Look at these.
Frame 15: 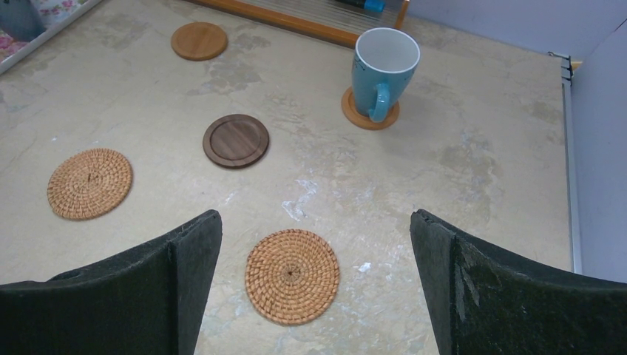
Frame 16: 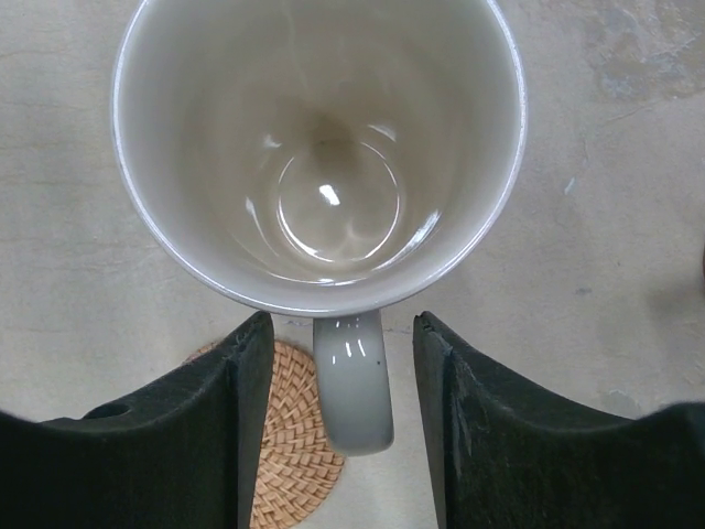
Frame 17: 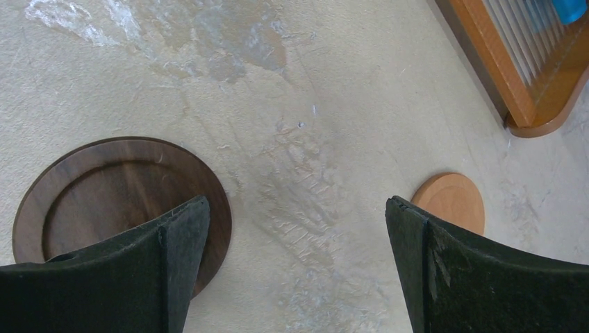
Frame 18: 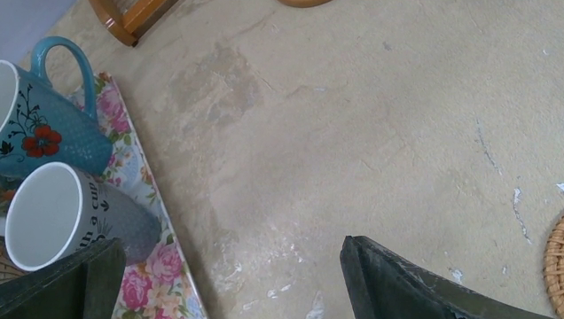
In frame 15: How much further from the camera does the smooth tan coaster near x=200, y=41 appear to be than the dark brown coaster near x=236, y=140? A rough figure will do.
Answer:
approximately 0.09 metres
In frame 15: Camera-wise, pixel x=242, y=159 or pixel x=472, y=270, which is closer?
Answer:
pixel x=472, y=270
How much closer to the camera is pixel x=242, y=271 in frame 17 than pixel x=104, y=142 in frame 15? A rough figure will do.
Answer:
0.26 metres
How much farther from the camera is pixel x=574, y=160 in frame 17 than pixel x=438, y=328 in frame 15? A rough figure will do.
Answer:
0.22 metres
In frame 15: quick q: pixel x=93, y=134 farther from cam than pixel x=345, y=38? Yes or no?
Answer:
no
